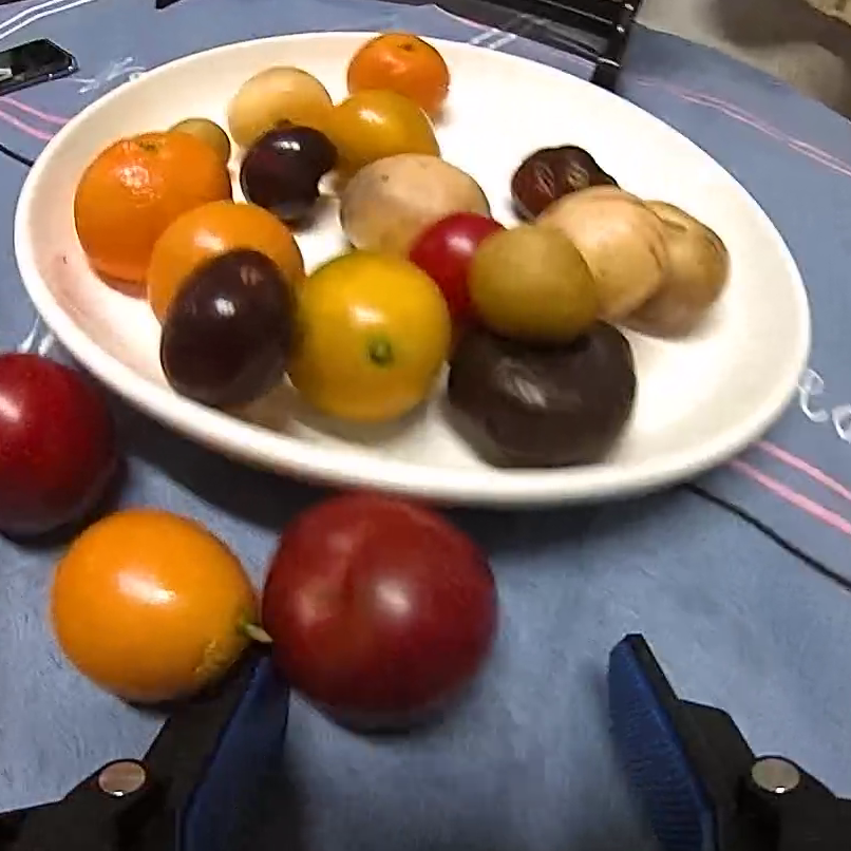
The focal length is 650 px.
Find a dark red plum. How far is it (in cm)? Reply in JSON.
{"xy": [379, 604], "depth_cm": 9.7}
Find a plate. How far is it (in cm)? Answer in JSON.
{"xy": [736, 419], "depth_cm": 14.3}
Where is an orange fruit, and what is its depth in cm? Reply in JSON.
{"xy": [152, 604], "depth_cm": 9.4}
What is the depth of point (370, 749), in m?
0.114
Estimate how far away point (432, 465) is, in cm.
14.6
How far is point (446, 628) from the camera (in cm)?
9.9
